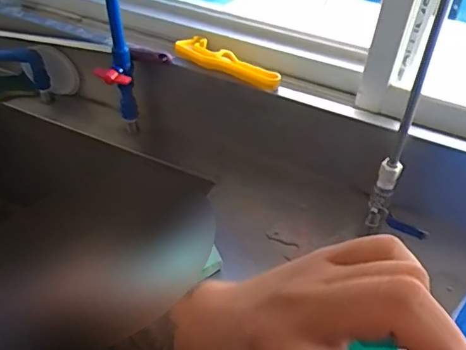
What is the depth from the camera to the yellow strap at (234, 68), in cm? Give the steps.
Opposite edges: (176, 41), (277, 89)
Actual size across the view: about 18.6 cm
Size in pixels = sqrt((277 - 176)^2 + (89 - 41)^2) = 112 px
Focal length: about 490 px
Depth = focal length * actual size / size in pixels = 490 * 18.6 / 112 = 81.4 cm
